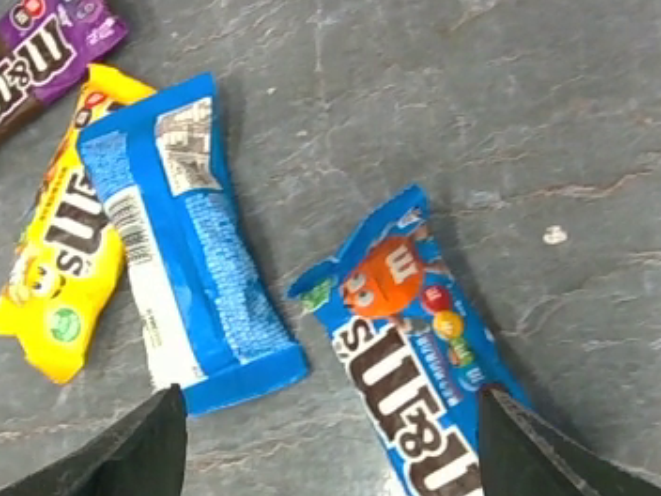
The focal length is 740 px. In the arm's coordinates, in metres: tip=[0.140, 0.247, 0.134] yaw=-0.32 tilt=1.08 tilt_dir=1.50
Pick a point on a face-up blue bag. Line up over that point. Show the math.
Face-up blue bag: pixel (417, 365)
Going straight down, the gripper lands at: (458, 418)
Gap right in the picture ≈ -0.012 m
Gap up in the picture ≈ 0.017 m
Picture right, in the arm's axes = (cos(yaw), sin(yaw)) = (cos(-0.32), sin(-0.32)) = (0.949, -0.315)
Picture up, in the arm's axes = (-sin(yaw), cos(yaw)) = (0.315, 0.949)
Move = gap right · picture right + gap up · picture up = -0.012 · (0.949, -0.315) + 0.017 · (0.315, 0.949) = (-0.006, 0.020) m
Goal = tip + move = (0.140, 0.247) + (-0.006, 0.020) = (0.134, 0.267) m
Distance to move = √((-0.006)² + 0.020²) = 0.021 m
Lined up before moving (within 0.02 m)? 0.021 ≥ 0.02, so no
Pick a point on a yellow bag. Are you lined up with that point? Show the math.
Yellow bag: pixel (72, 260)
Going straight down, the gripper lands at: (458, 418)
Gap right in the picture ≈ -0.171 m
Gap up in the picture ≈ 0.070 m
Picture right, in the arm's axes = (cos(yaw), sin(yaw)) = (cos(-0.32), sin(-0.32)) = (0.949, -0.315)
Picture up, in the arm's axes = (-sin(yaw), cos(yaw)) = (0.315, 0.949)
Move = gap right · picture right + gap up · picture up = -0.171 · (0.949, -0.315) + 0.070 · (0.315, 0.949) = (-0.140, 0.120) m
Goal = tip + move = (0.140, 0.247) + (-0.140, 0.120) = (0.000, 0.367) m
Distance to move = √((-0.140)² + 0.120²) = 0.184 m
Lined up (within 0.02 m)? 0.184 ≥ 0.02, so no
